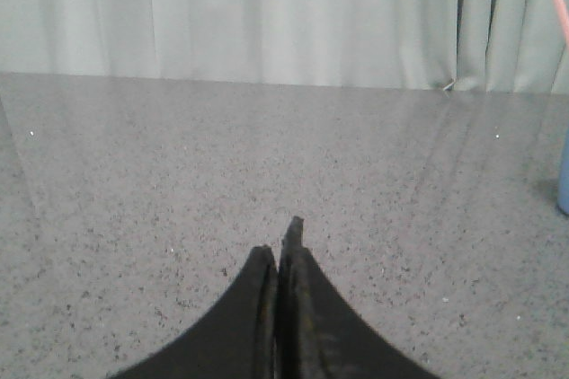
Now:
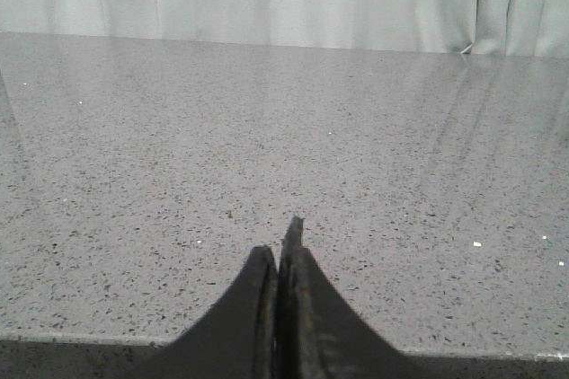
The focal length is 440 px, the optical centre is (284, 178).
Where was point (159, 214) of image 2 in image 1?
[161, 271]
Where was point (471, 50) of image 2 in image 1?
[453, 87]
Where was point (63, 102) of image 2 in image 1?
[68, 152]
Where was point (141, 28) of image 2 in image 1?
[140, 67]
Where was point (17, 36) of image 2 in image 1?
[21, 76]
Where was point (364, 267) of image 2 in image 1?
hidden
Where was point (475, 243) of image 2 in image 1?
[442, 297]
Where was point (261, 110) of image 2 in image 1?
[253, 157]
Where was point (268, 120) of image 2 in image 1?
[260, 168]
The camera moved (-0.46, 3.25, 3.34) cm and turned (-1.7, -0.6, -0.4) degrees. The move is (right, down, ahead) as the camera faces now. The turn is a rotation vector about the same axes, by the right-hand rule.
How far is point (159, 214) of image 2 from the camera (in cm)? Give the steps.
Same point in image 1: (161, 271)
Lens distortion: small
Corrected for the turn = (161, 271) rotated by (1.7, 0.6, 0.4) degrees = (166, 256)
Shift in y = 256 - 214 = 42 px
Pixels from centre = 256 - 178 = 78 px
Depth = (focal length · move down - pixels from centre · move ahead) / shift = (440 · 3.25 - 78 · 3.34) / 42 = (1430 - 260.52) / 42 = 1169.48 / 42 = 27.8 cm
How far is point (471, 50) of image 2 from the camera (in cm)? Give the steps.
Same point in image 1: (453, 87)
Lens distortion: small
Corrected for the turn = (453, 87) rotated by (1.7, 0.6, 0.4) degrees = (460, 74)
Shift in y = 74 - 50 = 24 px
Pixels from centre = 74 - 178 = -104 px
Depth = (focal length · move down - pixels from centre · move ahead) / shift = (440 · 3.25 - (-104) · 3.34) / 24 = (1430 - (-347.36)) / 24 = 1777.36 / 24 = 74.1 cm
